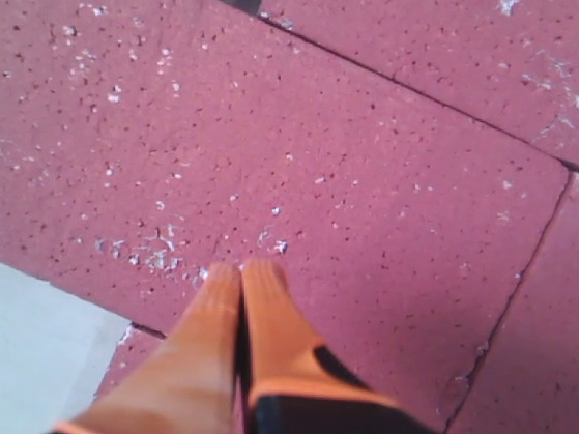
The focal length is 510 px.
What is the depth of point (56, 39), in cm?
18.3
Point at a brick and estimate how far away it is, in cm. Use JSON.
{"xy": [115, 118], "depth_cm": 18.5}
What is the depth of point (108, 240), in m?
0.188
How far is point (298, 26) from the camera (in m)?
0.181
